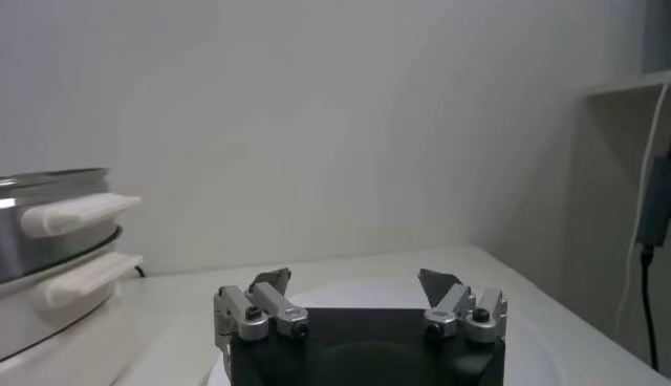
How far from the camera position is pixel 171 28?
0.580 metres

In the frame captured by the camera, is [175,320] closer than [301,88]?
Yes

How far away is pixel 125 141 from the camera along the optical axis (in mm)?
617

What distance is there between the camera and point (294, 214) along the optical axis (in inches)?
25.41

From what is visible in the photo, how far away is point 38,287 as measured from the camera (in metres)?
0.273

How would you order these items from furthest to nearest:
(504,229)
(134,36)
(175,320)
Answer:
(504,229)
(134,36)
(175,320)

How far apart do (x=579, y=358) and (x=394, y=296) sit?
22.4 cm

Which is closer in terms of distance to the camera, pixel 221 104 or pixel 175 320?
pixel 175 320

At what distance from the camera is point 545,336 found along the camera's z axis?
1.226 feet

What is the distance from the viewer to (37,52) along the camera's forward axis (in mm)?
587

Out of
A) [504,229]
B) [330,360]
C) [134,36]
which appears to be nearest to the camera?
[330,360]

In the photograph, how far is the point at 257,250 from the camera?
0.653 meters

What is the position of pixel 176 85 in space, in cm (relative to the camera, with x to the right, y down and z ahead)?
(-28.6, -19.1, 59.9)

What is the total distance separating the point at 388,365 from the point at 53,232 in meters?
0.290

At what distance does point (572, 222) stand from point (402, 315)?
68.9 cm

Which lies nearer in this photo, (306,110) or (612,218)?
(306,110)

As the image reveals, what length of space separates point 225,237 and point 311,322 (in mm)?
532

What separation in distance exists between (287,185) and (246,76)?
0.204 m

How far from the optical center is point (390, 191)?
649 millimetres

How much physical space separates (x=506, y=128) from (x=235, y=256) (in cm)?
56.7

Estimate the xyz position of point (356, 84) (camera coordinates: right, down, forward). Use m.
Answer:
(0.031, -0.195, 0.610)

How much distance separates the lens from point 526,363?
0.333m

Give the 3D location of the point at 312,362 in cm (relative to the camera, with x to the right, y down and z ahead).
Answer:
(-1.0, 6.2, 12.6)
